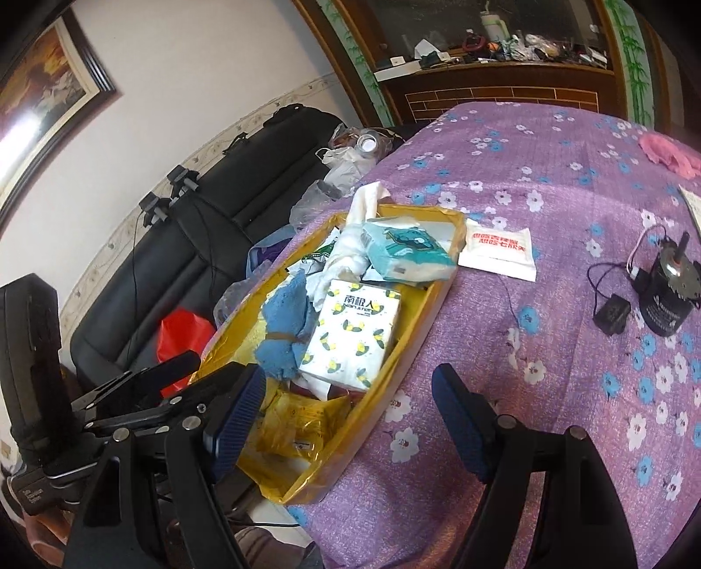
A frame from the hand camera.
* **the surface at [441, 237] camera distance:** 282 millimetres
* **Euclidean distance the surface at [565, 280] to the surface at [272, 170]:** 1221 millimetres
* **distant one of the surface at [565, 280], the surface at [524, 407]:** the surface at [565, 280]
* **camera range to the surface at [499, 192]:** 273 millimetres
* **the surface at [272, 170] distance from lens:** 1121 millimetres
